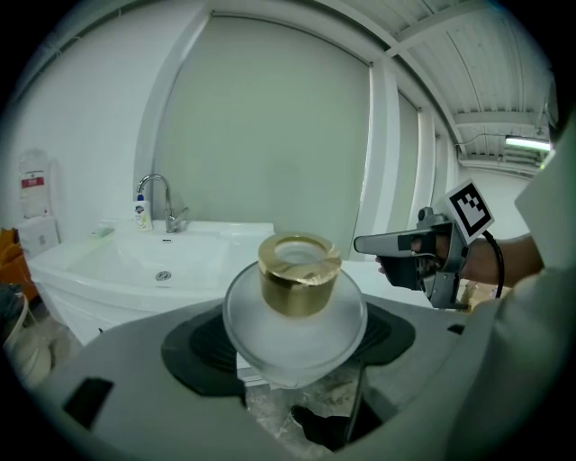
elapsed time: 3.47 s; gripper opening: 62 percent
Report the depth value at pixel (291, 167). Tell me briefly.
The camera depth at pixel (291, 167) is 85.0 centimeters.
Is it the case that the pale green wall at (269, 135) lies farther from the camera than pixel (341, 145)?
Nope
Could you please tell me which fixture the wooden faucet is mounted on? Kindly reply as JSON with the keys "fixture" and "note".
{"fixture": "white sink", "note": "The faucet is not wooden; it is shiny, silver-coloured metal."}
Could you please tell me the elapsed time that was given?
The elapsed time given is 3.47 s.
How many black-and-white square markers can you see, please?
Just one.
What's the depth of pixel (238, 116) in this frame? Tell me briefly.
The photo places pixel (238, 116) at a depth of 65.7 centimeters.
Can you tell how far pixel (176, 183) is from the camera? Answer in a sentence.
The estimated depth of pixel (176, 183) from the camera is 64.4 centimeters.
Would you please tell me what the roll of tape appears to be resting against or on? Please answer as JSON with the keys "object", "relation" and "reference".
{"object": "roll of tape", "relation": "on", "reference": "round translucent whitish object"}
